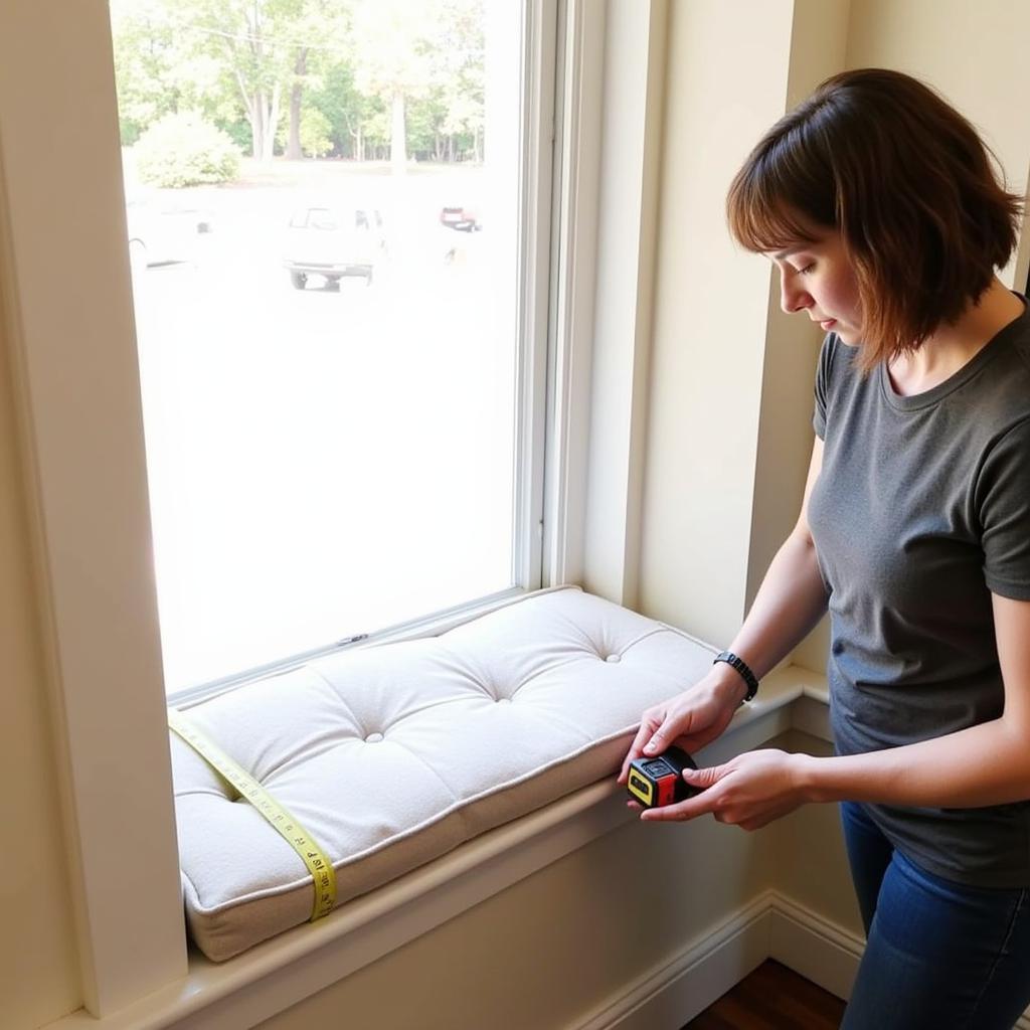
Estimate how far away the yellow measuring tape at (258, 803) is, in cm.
123.7
